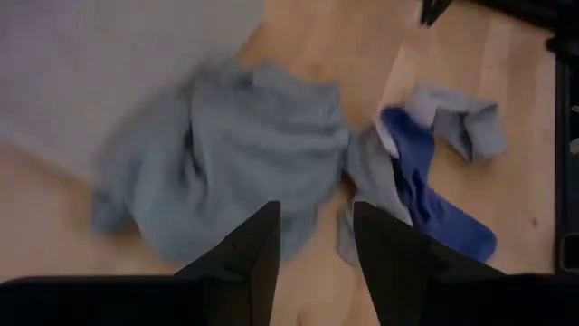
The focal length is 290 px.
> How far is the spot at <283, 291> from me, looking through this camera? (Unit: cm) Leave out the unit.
28.2
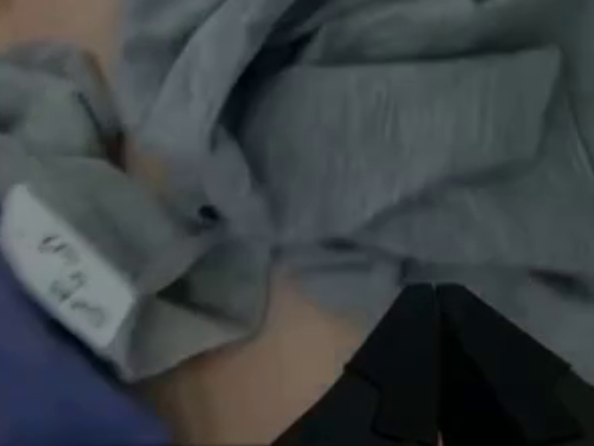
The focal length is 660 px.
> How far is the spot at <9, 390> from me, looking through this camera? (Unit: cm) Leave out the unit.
25.9
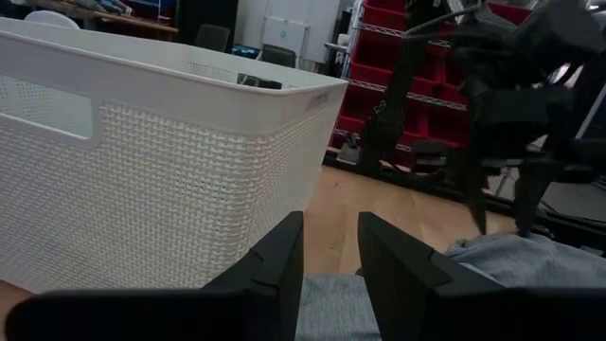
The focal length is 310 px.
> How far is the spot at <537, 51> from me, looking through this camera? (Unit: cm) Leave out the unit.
29.9
